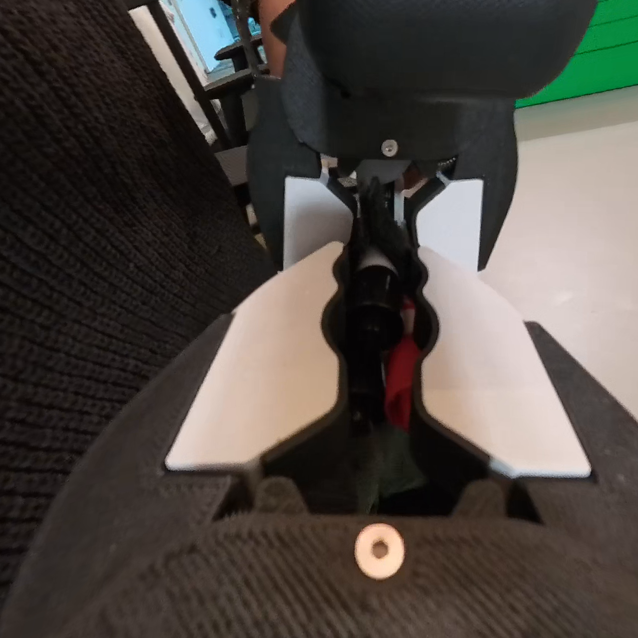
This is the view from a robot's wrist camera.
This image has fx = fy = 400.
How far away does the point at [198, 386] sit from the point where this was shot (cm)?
~8.4 cm
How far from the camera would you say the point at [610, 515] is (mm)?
~56 mm
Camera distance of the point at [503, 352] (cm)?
~8.3 cm
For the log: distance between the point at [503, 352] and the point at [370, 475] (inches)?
~5.1 in
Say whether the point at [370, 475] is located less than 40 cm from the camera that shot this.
yep
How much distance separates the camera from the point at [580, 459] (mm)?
~63 mm
